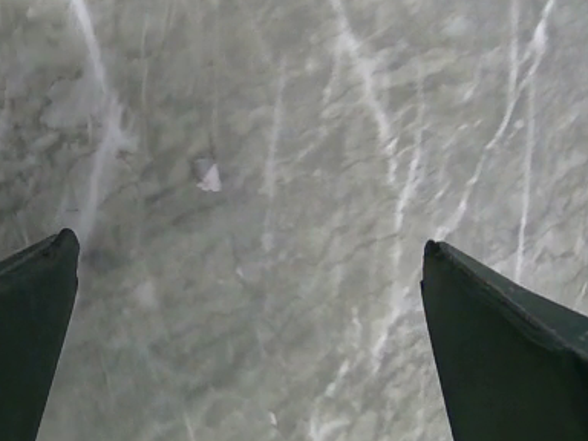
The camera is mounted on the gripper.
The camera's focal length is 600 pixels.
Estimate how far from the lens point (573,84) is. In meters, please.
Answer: 0.375 meters
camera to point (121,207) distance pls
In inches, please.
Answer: 8.0 inches
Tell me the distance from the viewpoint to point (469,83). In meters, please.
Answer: 0.311 meters
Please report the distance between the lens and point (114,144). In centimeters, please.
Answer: 19.8 centimeters
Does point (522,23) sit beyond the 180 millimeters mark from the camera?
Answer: Yes
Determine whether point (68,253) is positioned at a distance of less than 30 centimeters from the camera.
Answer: Yes
